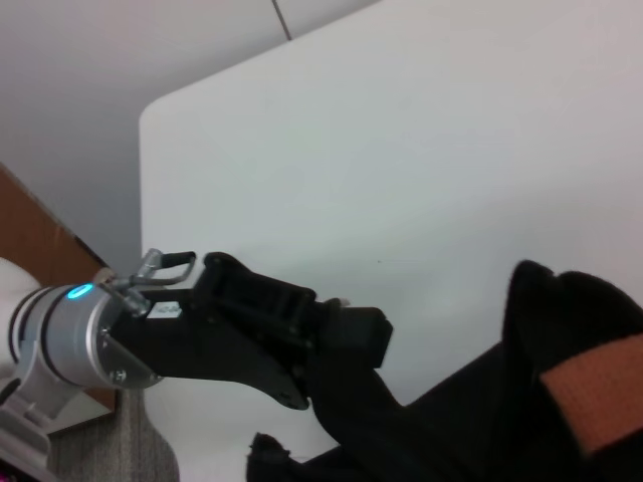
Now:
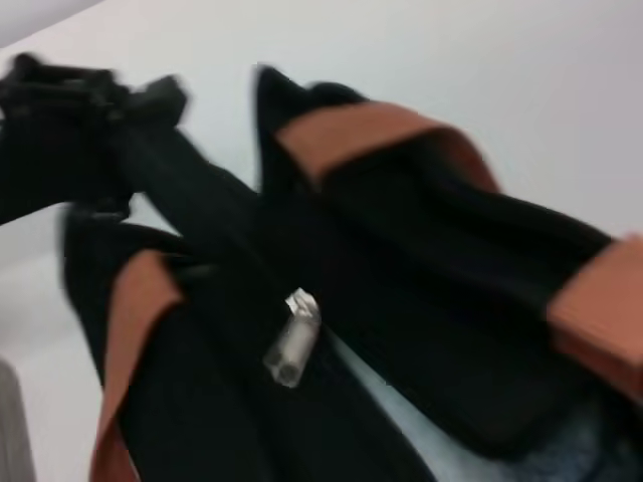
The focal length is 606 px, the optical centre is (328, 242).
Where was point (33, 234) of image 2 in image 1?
hidden
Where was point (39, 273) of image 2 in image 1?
hidden
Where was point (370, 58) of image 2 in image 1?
[602, 138]
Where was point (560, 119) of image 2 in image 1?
out of view
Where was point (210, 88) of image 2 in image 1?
[405, 151]
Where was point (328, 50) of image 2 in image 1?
[548, 120]
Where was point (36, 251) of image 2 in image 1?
hidden
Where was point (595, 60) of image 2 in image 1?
out of view
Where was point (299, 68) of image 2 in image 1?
[511, 140]
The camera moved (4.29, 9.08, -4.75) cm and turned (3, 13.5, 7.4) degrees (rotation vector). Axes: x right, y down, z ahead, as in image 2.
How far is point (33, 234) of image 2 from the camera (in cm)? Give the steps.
In image 1: hidden, so can't triangulate
Estimated depth ≈ 48.3 cm
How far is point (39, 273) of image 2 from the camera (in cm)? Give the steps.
In image 1: hidden, so can't triangulate
Estimated depth ≈ 45.6 cm
